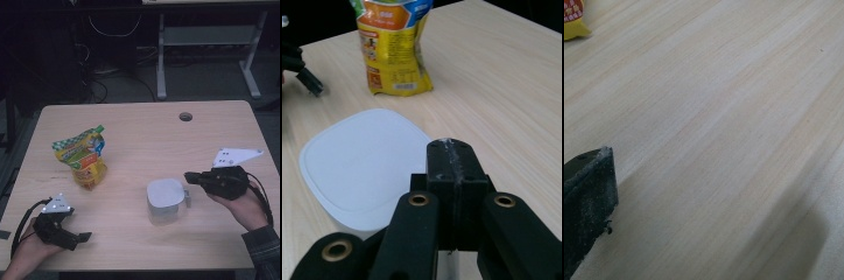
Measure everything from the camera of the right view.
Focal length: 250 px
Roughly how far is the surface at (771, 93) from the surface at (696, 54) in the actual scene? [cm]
4.5 centimeters.
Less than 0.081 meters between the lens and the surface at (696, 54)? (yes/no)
No.
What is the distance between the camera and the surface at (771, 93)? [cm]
13.1 centimeters.
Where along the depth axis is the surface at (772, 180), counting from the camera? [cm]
11.1 centimeters.
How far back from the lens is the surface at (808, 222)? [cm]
10.5 centimeters.
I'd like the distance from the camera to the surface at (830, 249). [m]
0.101 meters.
